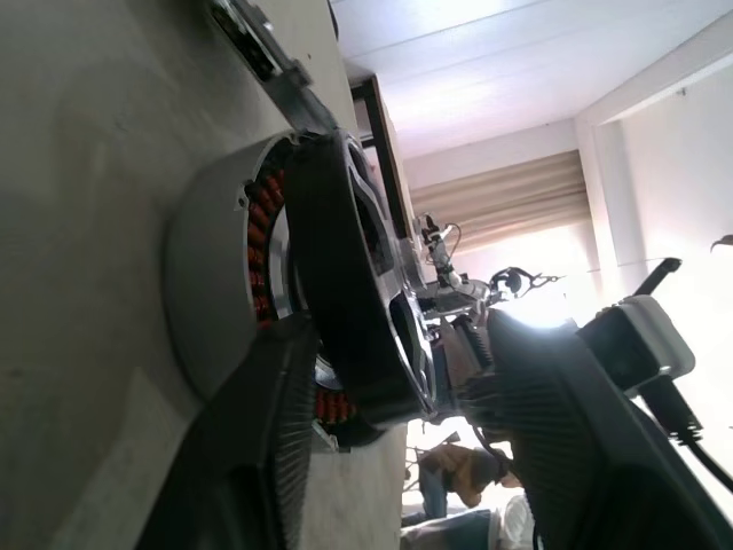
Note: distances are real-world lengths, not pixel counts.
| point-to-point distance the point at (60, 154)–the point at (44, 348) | 4 cm |
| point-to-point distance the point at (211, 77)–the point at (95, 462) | 12 cm |
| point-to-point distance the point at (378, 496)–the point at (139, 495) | 22 cm |
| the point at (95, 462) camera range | 8 cm |
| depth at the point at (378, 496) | 28 cm |
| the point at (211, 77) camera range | 15 cm |
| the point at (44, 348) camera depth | 7 cm |
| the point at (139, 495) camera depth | 9 cm |
